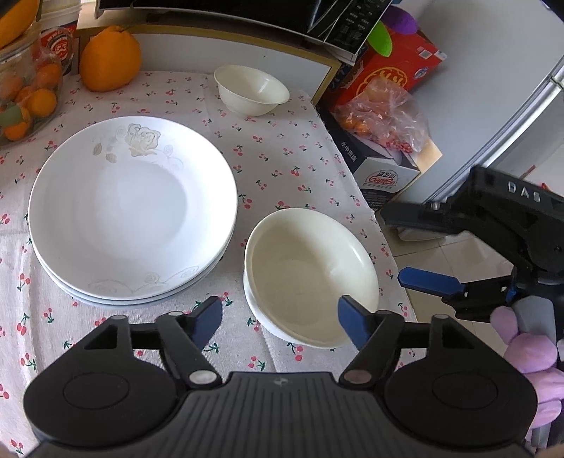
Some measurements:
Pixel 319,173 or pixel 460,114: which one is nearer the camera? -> pixel 319,173
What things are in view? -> Stacked plates, bowls, orange fruit, a clear container, boxes, a plastic bag, a patterned tablecloth and a black gripper.
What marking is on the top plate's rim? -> A faint floral design
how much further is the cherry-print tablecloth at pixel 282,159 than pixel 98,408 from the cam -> roughly 0.281 metres
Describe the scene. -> A black gripper reaches over a table covered with a patterned cloth, with a white bowl close to its jaws. Stacked white plates sit to the left, and a smaller white bowl and orange fruit are farther back. Boxes and a clear plastic bag are beside the table on the right.
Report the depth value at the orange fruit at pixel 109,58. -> roughly 0.216 metres
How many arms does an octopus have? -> Eight
